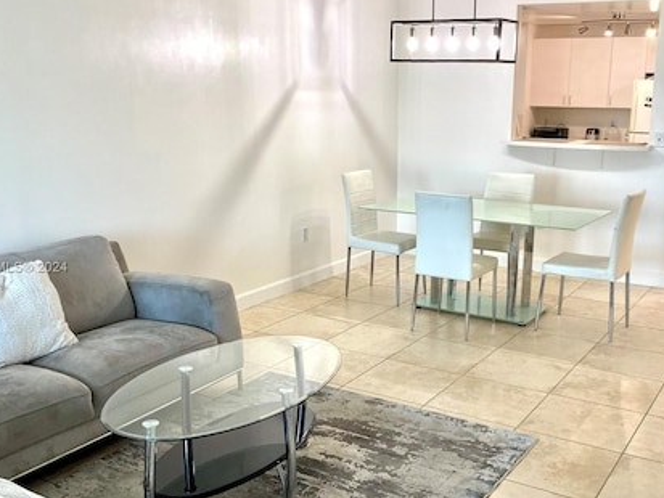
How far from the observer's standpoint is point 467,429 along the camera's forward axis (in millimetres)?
3169

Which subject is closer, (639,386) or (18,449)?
(18,449)

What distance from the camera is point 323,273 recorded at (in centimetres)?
580

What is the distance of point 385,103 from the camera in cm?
620

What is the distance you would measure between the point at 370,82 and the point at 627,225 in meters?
2.62

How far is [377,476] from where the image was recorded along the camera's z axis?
9.21ft

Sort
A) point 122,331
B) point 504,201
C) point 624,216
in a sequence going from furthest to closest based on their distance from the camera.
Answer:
point 504,201 → point 624,216 → point 122,331

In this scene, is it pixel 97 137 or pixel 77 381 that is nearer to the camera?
pixel 77 381

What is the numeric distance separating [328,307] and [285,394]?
2.47m

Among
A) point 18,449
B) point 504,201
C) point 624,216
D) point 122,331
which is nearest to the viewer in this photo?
point 18,449

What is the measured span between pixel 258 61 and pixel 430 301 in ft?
6.64

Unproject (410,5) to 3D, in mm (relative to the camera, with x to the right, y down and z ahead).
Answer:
(684, -2096, 6127)

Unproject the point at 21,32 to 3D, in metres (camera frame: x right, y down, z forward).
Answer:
(-1.46, -1.02, 3.47)

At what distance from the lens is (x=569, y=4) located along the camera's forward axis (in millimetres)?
5386

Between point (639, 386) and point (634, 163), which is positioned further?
point (634, 163)

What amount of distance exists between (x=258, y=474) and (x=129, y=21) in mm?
2635

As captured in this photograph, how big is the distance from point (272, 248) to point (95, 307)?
1.91m

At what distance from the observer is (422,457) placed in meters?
2.95

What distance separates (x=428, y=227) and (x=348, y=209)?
0.96 meters

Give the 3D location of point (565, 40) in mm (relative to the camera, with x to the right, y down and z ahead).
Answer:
(2433, -2169, 7302)

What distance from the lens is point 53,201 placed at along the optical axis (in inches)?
146

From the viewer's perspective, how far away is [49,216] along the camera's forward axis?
368 cm

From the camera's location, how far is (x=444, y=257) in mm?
4386
